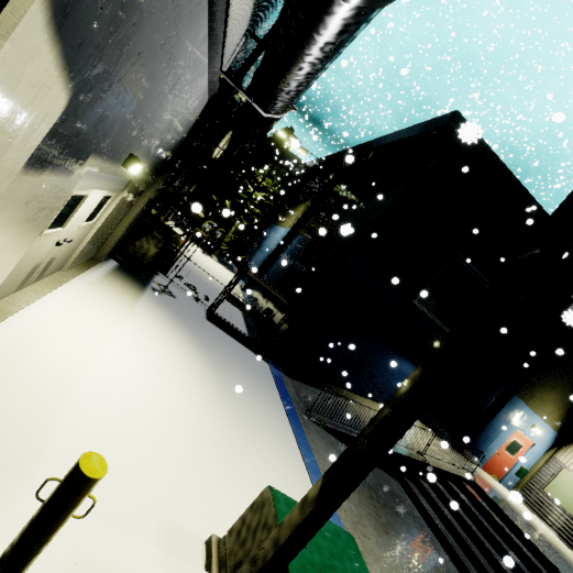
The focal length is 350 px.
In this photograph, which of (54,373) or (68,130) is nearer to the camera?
(68,130)

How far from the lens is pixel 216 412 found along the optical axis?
7076 mm

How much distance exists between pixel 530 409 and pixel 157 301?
17.0 m

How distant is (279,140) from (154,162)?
22.6 m

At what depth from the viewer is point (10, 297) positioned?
17.4ft

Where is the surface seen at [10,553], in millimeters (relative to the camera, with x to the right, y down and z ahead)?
(-1881, 1813, 2329)

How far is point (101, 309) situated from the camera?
7.18 m

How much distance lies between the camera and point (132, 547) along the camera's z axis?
3.41 metres

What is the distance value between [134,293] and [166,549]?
6.67 meters

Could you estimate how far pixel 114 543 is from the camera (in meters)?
3.30

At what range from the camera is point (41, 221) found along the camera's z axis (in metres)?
4.12

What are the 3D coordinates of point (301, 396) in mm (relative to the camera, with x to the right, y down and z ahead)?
(465, 3684, 12034)

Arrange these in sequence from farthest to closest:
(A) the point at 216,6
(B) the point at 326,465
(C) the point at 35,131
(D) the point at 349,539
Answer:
(B) the point at 326,465, (D) the point at 349,539, (A) the point at 216,6, (C) the point at 35,131

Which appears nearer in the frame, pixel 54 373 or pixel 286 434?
pixel 54 373

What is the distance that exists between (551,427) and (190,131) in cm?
1999

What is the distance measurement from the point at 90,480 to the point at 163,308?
25.9ft

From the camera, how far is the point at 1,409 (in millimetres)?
3697

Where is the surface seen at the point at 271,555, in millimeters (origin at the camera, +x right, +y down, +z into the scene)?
(-136, 2144, 2883)

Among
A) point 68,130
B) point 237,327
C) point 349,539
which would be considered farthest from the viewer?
point 237,327

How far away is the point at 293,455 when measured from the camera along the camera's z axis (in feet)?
26.3

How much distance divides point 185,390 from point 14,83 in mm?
6068

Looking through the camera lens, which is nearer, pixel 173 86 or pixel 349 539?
pixel 349 539

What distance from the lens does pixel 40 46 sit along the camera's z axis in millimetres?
1760
